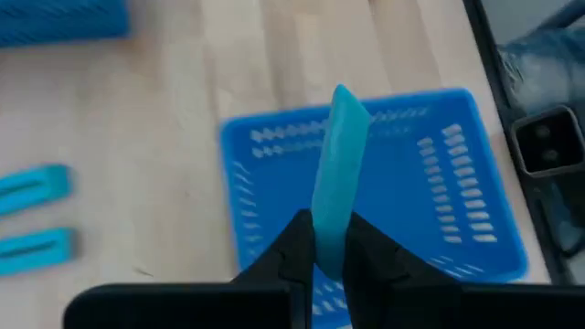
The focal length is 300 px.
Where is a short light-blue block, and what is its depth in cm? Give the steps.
Position in the image: (39, 185)
Edge pixels: (27, 170), (37, 203)
Apparent span = √((37 - 27)² + (203 - 170)²) = 34 px
Real span ≈ 2.2 cm
Depth = focal length × real span / apparent span = 300 × 2.2 / 34 = 19.4 cm
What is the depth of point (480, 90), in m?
0.252
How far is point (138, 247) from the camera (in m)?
0.190
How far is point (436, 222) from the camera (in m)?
0.215
